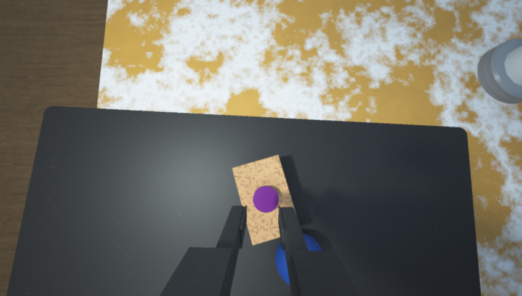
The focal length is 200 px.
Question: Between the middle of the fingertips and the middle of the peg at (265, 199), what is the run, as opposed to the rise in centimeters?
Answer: 0.4

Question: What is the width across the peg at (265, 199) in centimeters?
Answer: 2.8

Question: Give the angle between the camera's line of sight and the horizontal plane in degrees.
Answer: 82

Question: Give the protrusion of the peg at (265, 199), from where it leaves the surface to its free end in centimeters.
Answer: 1.0

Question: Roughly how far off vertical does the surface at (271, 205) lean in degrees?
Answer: 90

